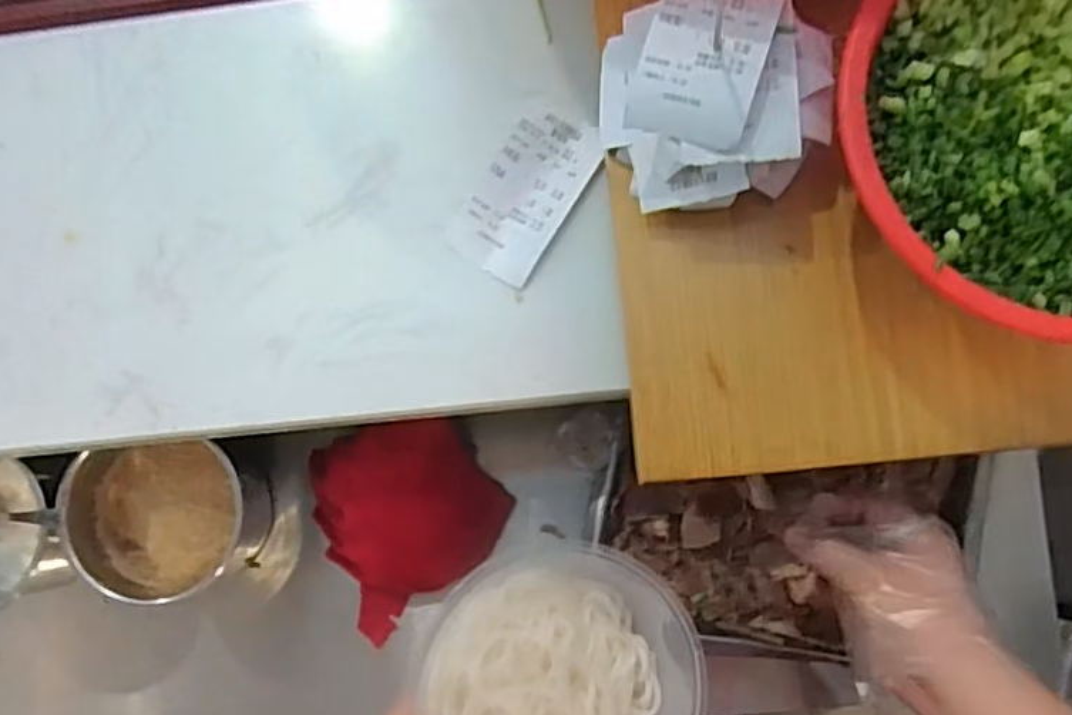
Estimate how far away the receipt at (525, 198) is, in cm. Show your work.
Endpoints: (574, 114), (479, 267)
Actual size ≈ 10.1 cm
Size in the image = √((574 - 479)² + (267 - 114)²) = 180 px
Focal length ≈ 830 px
Distance = focal length × actual size / size in the image = 830 × 10.1 / 180 = 46.6 cm
